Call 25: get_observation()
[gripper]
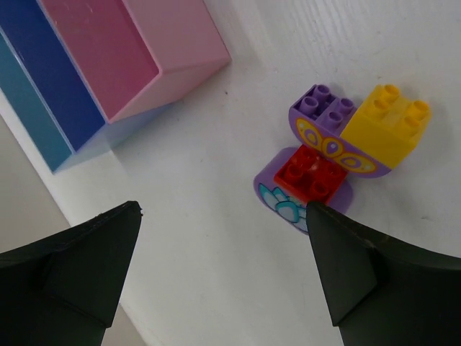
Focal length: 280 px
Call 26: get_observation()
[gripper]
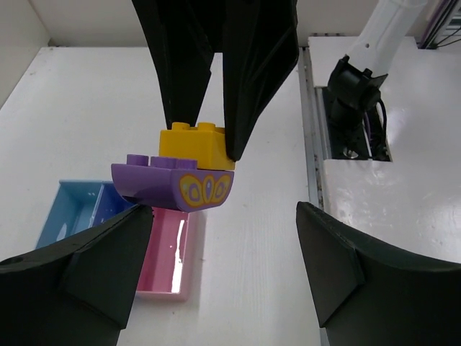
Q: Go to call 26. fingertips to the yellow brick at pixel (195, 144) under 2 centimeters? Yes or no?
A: No.
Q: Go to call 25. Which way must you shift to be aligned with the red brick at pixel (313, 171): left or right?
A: Right.
